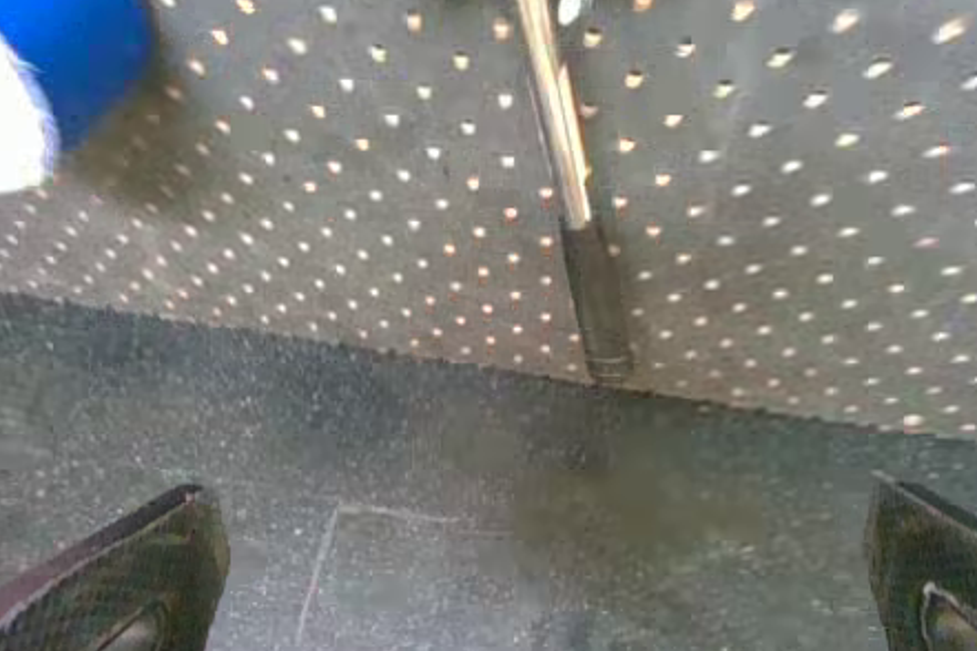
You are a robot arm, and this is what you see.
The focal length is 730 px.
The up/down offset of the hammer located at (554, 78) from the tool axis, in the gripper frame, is 2.5 cm up.
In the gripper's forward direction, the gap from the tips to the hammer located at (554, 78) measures 13.5 cm.
